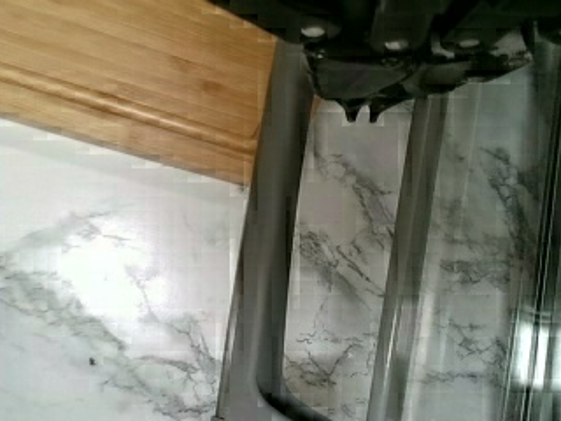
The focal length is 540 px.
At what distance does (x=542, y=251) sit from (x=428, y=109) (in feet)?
0.34

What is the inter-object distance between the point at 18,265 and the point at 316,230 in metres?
0.16

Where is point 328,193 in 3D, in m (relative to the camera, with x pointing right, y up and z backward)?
(0.028, 0.010, -0.314)

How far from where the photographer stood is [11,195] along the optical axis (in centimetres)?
28.5

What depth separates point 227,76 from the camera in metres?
0.29

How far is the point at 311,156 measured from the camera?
12.36 inches

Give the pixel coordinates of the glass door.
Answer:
(461, 264)

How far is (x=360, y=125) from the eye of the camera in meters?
0.32

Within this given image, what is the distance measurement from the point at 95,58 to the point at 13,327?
14.6 centimetres

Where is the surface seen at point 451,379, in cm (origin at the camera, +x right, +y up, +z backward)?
(9.8, -9.7, -31.5)

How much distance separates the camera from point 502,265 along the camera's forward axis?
0.33 meters

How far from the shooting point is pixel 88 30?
0.28 m

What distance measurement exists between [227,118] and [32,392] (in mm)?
175

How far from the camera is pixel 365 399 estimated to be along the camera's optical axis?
307 millimetres

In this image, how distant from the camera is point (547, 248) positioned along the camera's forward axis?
0.30 m
